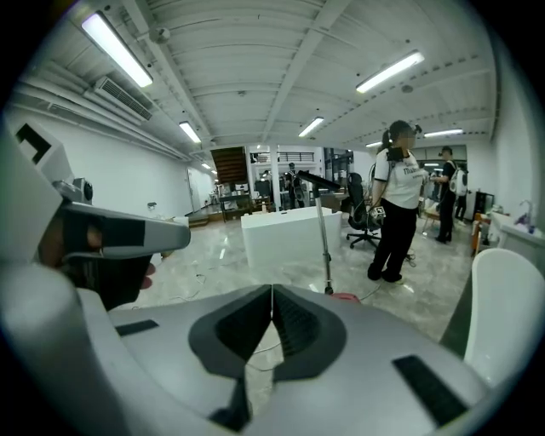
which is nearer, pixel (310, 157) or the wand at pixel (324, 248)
The wand at pixel (324, 248).

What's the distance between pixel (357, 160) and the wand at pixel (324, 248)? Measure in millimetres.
5715 mm.

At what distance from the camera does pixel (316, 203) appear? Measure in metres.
0.738 m.

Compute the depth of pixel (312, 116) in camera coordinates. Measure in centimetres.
282.2 cm.

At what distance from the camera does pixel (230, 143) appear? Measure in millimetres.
4095 mm.

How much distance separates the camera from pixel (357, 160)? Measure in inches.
181.0 in.

